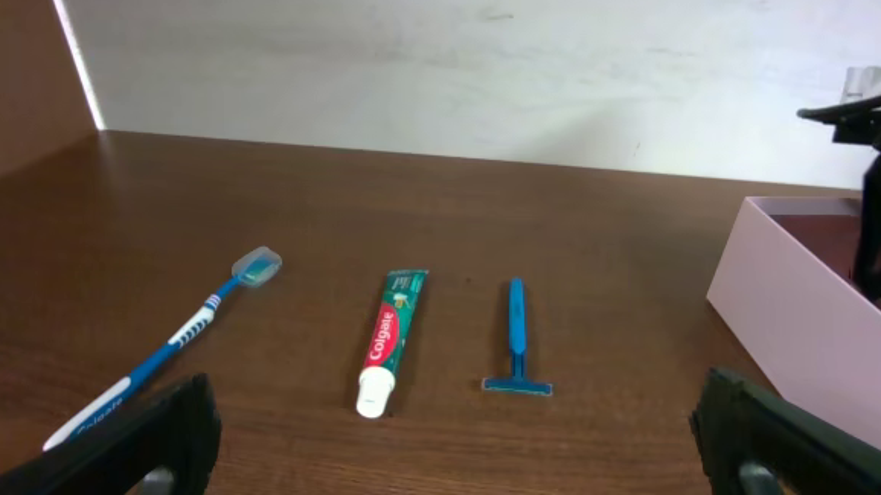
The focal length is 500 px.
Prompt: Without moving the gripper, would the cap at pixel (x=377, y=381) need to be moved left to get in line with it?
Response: no

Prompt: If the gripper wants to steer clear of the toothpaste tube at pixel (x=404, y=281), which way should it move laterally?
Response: right

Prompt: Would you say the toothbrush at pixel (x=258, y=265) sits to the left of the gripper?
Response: yes

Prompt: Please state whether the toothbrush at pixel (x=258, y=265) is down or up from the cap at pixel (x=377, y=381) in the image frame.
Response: up

